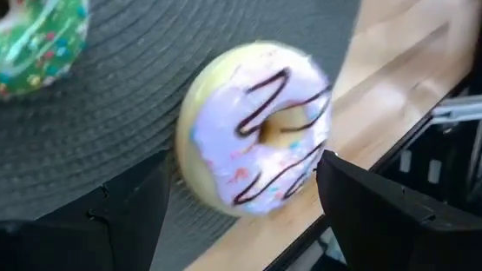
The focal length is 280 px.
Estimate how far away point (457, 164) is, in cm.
43.3
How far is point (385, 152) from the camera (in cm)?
28.5
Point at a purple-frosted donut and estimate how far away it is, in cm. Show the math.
Pixel: (256, 139)
Edges: (222, 211), (281, 44)
Apparent span = √((281 - 222)² + (211 - 44)²) = 177 px
Actual span ≈ 8.1 cm
Depth = focal length × actual span / apparent span = 280 × 8.1 / 177 = 12.8 cm
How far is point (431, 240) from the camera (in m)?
0.055
